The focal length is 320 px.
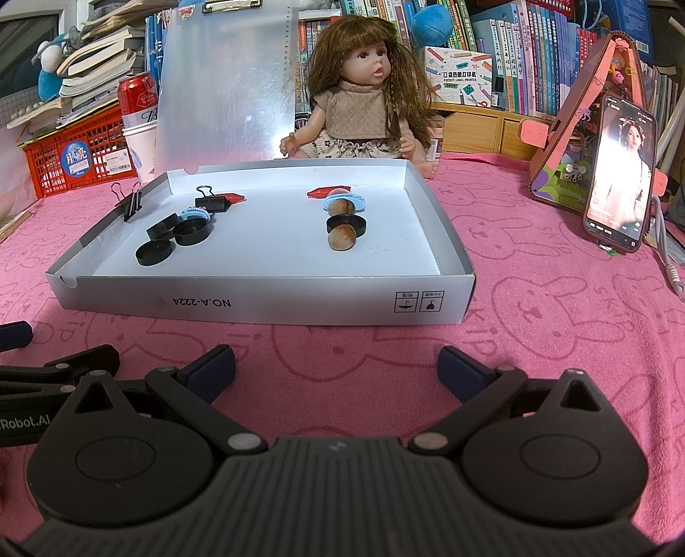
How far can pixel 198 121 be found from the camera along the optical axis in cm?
41.3

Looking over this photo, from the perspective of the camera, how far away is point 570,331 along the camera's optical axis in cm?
16.7

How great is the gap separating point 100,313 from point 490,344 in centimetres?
26.2

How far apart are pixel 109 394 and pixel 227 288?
0.347 feet

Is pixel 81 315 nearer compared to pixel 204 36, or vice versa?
pixel 81 315

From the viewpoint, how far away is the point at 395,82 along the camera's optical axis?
1.227 feet

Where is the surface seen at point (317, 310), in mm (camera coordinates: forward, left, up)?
(171, 12, -20)

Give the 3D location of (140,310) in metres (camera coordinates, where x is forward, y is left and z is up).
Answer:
(0.178, 0.129, -0.024)

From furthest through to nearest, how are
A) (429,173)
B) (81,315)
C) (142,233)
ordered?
(429,173)
(142,233)
(81,315)

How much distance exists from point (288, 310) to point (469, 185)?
31.3cm

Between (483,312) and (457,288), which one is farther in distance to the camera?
(483,312)

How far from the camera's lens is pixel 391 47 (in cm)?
35.1

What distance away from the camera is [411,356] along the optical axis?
0.162 m

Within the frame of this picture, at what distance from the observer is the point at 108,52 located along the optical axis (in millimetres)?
340

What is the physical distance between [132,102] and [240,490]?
0.525 metres

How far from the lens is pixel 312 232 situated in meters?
0.267

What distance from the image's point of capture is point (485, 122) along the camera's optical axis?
450mm

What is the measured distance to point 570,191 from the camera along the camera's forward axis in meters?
0.311

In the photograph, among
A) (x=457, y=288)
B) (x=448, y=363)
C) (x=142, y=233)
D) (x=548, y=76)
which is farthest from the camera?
(x=548, y=76)

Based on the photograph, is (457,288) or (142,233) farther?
(142,233)

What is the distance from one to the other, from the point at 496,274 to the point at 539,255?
64mm

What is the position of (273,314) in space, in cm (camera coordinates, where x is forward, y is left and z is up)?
(17.4, 3.7, -2.3)

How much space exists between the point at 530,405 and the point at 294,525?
0.241 ft
